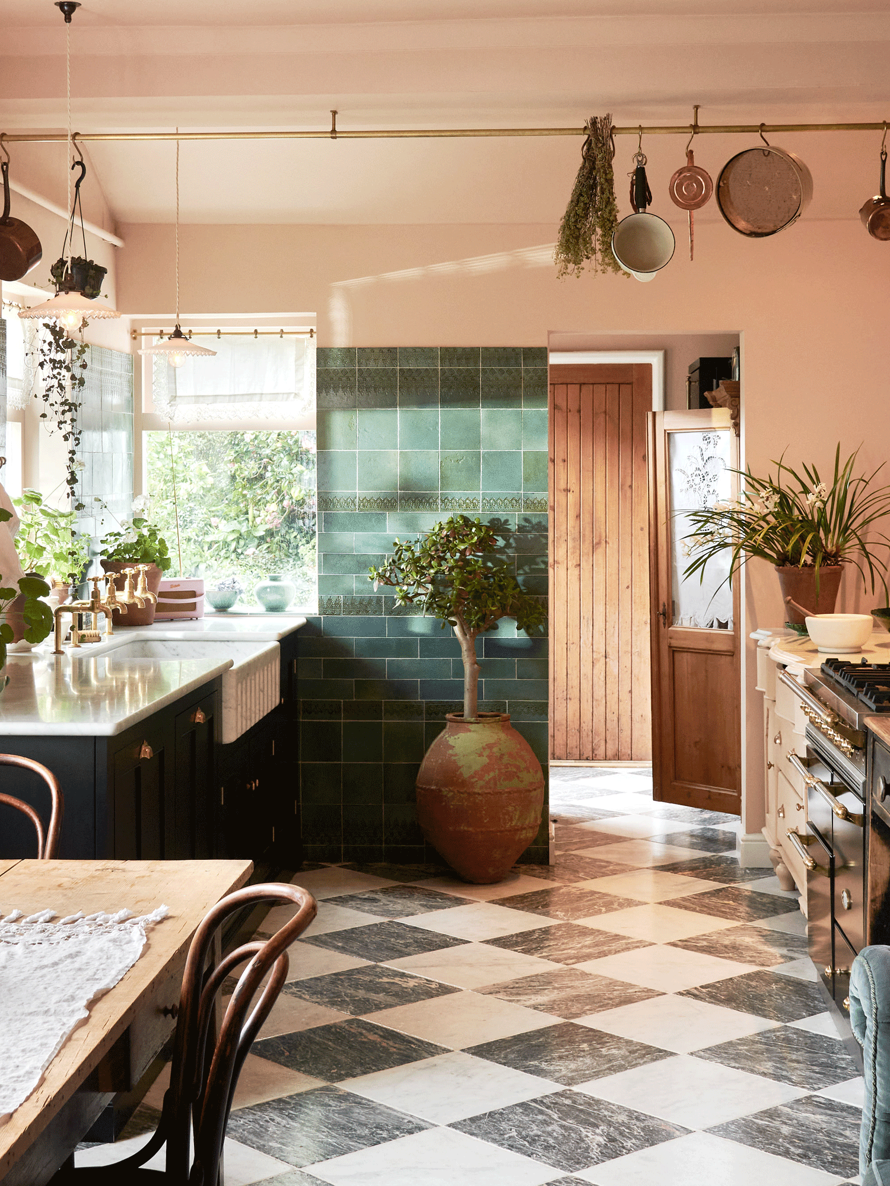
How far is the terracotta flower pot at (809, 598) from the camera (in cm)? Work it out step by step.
Edge pixels: (775, 568), (843, 568)
True size ~ 26.0 cm
Size in pixels = 843 - 775 = 68 px
Focal length ~ 1250 px
Depth = focal length * true size / size in pixels = 1250 * 26.0 / 68 = 477.9 cm
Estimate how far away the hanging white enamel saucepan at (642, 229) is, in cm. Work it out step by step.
Edge pixels: (639, 149), (645, 281)
True size ~ 39.8 cm
Size in pixels = sqrt((645 - 639)**2 + (281 - 149)**2) = 132 px
Depth = focal length * true size / size in pixels = 1250 * 39.8 / 132 = 376.9 cm
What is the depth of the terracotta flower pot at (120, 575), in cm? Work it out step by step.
Edge pixels: (131, 562), (131, 626)
True size ~ 25.9 cm
Size in pixels = 626 - 562 = 64 px
Depth = focal length * true size / size in pixels = 1250 * 25.9 / 64 = 505.9 cm
